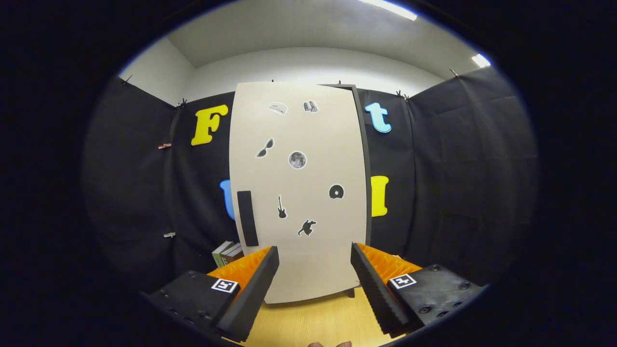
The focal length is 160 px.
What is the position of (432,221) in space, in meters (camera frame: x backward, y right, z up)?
(-0.907, 0.901, -0.366)

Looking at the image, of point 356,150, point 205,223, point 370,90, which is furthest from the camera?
point 370,90

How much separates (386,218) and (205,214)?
1281 millimetres

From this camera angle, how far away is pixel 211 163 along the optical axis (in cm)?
86.2

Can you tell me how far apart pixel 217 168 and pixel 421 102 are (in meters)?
1.627

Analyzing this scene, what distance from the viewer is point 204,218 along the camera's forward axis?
82.8cm

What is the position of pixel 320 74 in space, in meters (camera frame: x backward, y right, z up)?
(-1.012, 0.063, 0.974)

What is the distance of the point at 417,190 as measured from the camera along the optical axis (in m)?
1.073

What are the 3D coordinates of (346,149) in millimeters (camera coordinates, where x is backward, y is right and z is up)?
(-406, 88, 93)

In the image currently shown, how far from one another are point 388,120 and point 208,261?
1860 mm

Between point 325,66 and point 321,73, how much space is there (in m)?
0.114

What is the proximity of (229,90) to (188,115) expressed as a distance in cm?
39.7

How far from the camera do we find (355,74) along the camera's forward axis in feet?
3.450

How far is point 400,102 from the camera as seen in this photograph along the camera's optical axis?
3.597 feet

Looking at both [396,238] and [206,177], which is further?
[396,238]

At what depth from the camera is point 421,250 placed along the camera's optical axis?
95.8 cm

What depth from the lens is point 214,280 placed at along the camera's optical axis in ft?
0.210

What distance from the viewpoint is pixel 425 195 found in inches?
39.25

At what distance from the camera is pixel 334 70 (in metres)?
1.024

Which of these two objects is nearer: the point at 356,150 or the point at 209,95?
the point at 356,150

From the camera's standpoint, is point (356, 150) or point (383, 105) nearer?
point (356, 150)

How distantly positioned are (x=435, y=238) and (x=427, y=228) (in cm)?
12.6

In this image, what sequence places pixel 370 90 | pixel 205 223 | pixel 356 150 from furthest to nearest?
pixel 370 90
pixel 205 223
pixel 356 150
